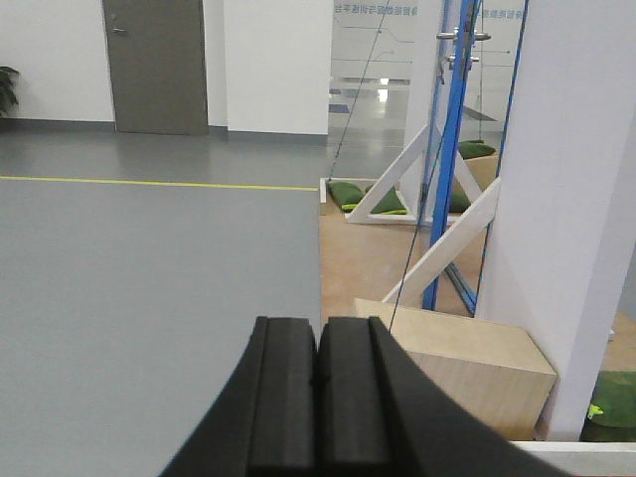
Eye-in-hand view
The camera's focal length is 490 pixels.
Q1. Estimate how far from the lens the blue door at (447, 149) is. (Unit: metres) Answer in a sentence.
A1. The blue door at (447, 149) sits 1.602 m from the camera.

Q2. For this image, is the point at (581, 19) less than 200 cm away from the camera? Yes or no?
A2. Yes

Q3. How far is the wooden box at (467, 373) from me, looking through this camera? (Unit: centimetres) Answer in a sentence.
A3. The camera is separated from the wooden box at (467, 373) by 114.2 cm.

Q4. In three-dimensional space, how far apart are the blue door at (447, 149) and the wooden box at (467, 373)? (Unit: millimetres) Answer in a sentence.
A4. A string stretched from the blue door at (447, 149) to the wooden box at (467, 373) would measure 745 mm.

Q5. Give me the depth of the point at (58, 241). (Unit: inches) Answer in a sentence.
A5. Relative to the camera, the point at (58, 241) sits at a depth of 93.5 in.

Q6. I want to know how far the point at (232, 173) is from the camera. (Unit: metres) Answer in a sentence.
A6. From the viewpoint of this photo, the point at (232, 173) is 3.590 m away.

